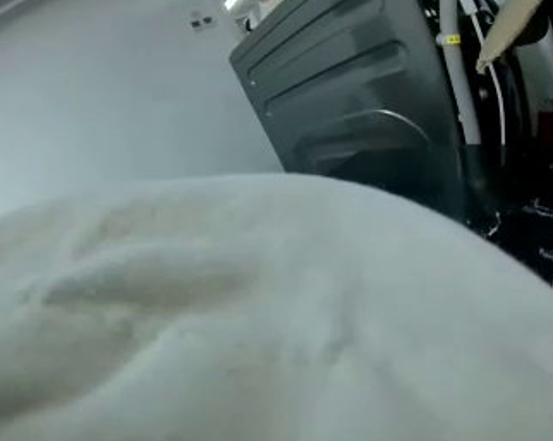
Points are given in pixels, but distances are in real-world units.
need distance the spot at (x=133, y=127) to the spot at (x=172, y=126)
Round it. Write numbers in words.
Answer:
one foot
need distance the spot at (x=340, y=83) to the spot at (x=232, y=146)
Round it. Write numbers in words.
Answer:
five feet
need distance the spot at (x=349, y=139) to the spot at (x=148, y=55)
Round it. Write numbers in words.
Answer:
six feet
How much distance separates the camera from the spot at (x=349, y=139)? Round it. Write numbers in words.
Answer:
two feet
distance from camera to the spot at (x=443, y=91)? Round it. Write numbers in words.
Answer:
one foot
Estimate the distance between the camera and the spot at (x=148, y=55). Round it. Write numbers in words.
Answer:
five feet
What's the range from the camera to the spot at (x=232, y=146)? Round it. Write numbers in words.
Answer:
seven feet
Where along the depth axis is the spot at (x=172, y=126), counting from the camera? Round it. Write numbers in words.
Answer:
six feet
